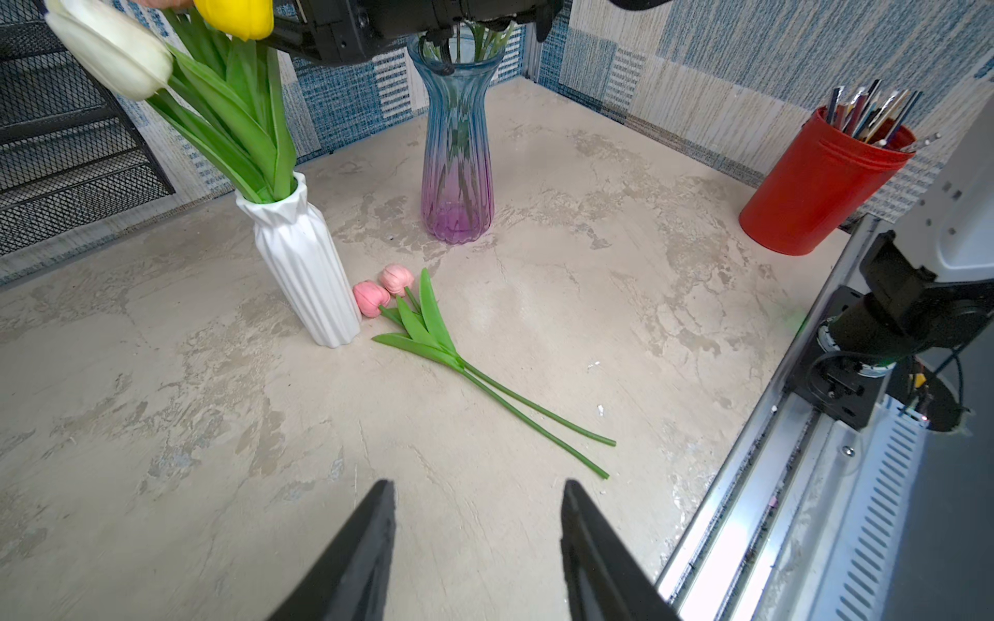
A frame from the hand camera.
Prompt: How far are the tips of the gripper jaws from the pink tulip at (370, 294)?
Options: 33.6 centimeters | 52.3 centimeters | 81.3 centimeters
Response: 33.6 centimeters

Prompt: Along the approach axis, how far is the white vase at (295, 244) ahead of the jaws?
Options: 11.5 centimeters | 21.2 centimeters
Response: 21.2 centimeters

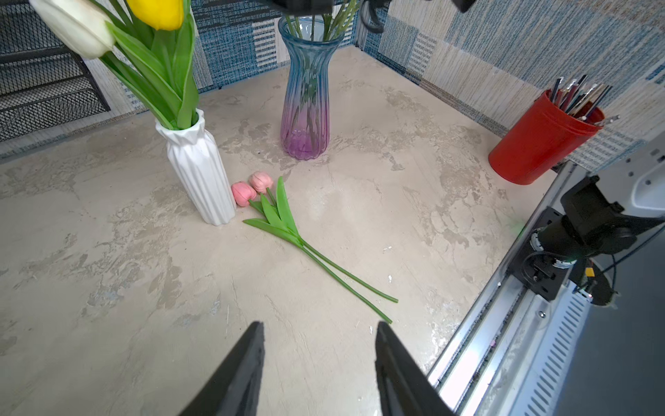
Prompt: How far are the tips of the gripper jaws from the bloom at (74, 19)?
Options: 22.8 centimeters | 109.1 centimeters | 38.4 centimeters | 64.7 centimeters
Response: 22.8 centimeters

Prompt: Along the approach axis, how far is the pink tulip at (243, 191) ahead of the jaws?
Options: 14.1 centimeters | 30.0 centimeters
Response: 30.0 centimeters

